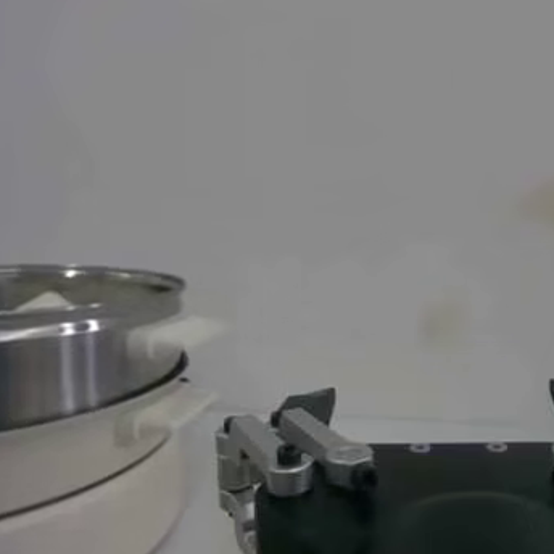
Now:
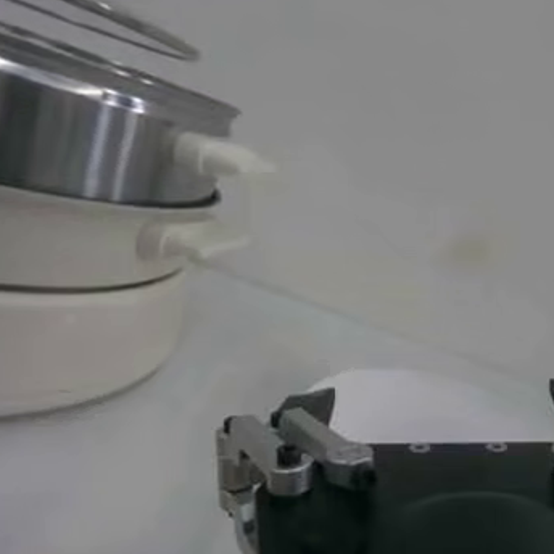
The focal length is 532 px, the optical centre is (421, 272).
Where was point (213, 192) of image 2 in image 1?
[180, 358]
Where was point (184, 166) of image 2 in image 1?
[139, 360]
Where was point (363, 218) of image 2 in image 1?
[337, 322]
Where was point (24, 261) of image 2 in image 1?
[23, 486]
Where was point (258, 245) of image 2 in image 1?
[250, 374]
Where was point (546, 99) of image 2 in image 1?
[467, 169]
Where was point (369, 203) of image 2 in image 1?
[338, 307]
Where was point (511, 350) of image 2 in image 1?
[509, 402]
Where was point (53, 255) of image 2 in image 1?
[46, 472]
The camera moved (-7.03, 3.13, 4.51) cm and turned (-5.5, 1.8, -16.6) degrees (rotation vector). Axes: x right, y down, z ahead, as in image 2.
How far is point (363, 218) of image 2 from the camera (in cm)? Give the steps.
In image 1: (337, 322)
Lens distortion: small
Corrected for the turn = (337, 322) rotated by (5.5, -1.8, 16.6) degrees = (317, 243)
Disparity in x = 317 - 363 = -46 px
Pixels from centre = 317 - 421 = -104 px
Depth = (focal length * move right - pixels from centre * move ahead) / disparity = (532 * (-7.03) - (-104) * 4.51) / (-46) = (-3739.96 - (-469.04)) / (-46) = -3270.92 / (-46) = 71.1 cm
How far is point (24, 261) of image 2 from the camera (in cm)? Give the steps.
In image 1: (23, 486)
Lens distortion: too large to triangulate
Depth: about 28.9 cm
